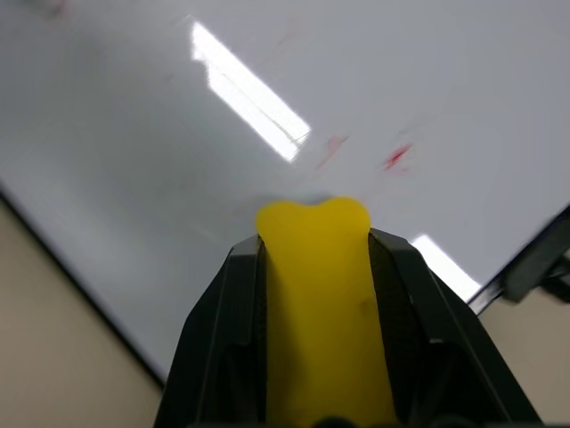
line length the spot at pixel x=348, y=283 to the eraser at x=320, y=295 - 0.8 cm
foreground pick, the spot at pixel x=404, y=212 vs the spot at pixel x=348, y=283 - The spot at pixel x=348, y=283
nearest to cam (the spot at pixel x=167, y=392|the eraser at x=320, y=295) - The spot at pixel x=167, y=392
distance from the spot at pixel x=365, y=192 to the spot at pixel x=374, y=407 - 6.5 cm
depth at the spot at pixel x=372, y=144 - 11.9 cm
the spot at pixel x=374, y=407 z distance from camera - 7.8 cm
the spot at pixel x=271, y=399 depth (from camera) - 7.9 cm
measured depth of the spot at pixel x=365, y=192 - 11.9 cm
